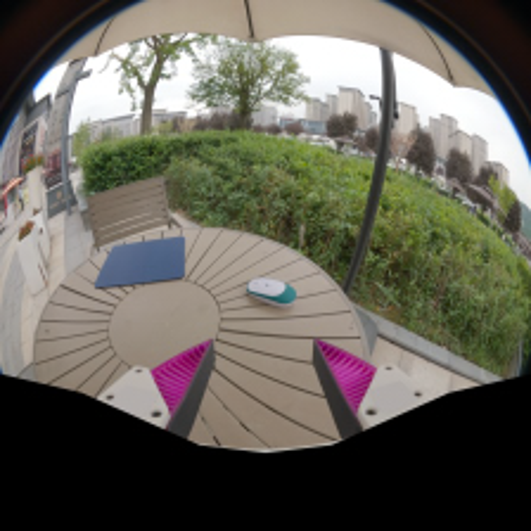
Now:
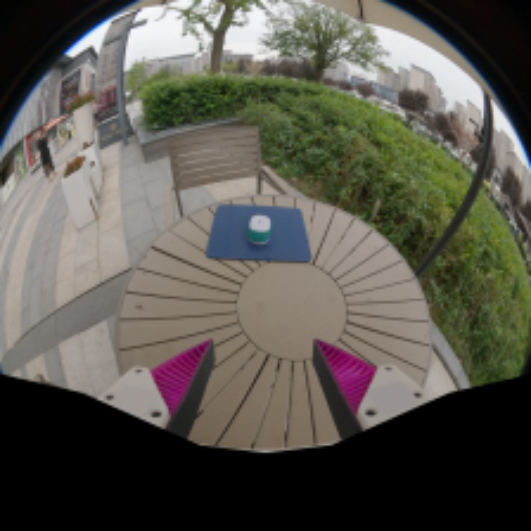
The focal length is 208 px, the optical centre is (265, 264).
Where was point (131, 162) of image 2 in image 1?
[73, 231]
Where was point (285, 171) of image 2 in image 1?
[210, 222]
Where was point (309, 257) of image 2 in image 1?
[183, 274]
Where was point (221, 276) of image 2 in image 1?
[102, 301]
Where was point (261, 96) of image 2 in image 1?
[186, 152]
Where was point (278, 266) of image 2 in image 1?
[150, 287]
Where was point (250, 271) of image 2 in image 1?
[125, 294]
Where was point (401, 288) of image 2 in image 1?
[299, 284]
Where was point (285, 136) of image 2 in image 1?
[206, 186]
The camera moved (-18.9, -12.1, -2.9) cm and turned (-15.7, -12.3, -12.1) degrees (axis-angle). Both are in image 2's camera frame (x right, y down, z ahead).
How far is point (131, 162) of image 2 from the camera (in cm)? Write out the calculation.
Match in image 1: (73, 231)
Lens distortion: too large to triangulate
Depth ≈ 226.3 cm
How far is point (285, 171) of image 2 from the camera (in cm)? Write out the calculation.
Match in image 1: (210, 222)
Lens distortion: too large to triangulate
Depth ≈ 213.5 cm
